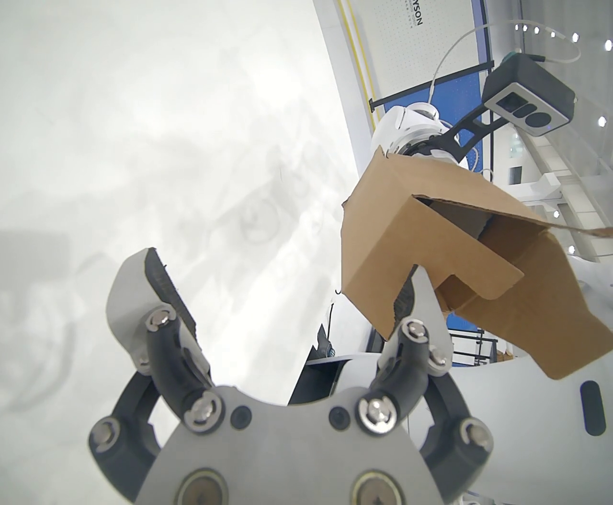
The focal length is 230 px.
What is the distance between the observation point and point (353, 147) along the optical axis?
2.159 m

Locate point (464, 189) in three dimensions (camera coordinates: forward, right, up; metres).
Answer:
(0.138, 0.107, 0.042)

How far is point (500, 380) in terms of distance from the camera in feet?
1.174

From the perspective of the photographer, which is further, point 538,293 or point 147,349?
point 538,293

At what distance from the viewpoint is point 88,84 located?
165 mm

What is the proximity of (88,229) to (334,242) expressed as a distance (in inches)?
17.83

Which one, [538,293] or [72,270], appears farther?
[72,270]

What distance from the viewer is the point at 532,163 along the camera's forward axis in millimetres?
3773

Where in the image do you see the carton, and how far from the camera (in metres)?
[431, 239], 0.118 metres

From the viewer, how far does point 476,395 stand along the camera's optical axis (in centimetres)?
36.9

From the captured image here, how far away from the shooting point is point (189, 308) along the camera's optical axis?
23.9 centimetres

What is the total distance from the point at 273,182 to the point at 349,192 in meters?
0.318

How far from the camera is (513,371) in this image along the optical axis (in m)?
0.354

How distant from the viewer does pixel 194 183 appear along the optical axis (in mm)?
244

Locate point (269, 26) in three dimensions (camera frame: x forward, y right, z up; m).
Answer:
(0.341, -0.037, 0.363)

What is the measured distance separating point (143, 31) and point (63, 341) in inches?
10.92

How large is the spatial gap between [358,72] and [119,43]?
9.446 feet
